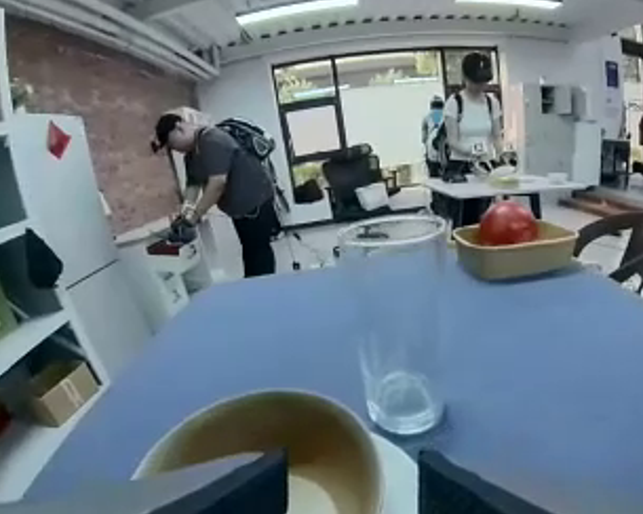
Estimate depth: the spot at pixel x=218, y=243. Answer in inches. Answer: Somewhere near 144.2 inches.
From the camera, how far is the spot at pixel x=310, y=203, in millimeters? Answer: It's roughly 4939 millimeters from the lens.
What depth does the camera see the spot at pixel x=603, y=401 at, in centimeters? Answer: 16.2 centimeters.
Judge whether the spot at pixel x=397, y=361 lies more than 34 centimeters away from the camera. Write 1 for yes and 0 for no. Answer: 0
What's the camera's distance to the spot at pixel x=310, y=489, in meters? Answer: Maybe 0.151 meters.
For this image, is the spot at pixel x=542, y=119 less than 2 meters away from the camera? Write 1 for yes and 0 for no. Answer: 0
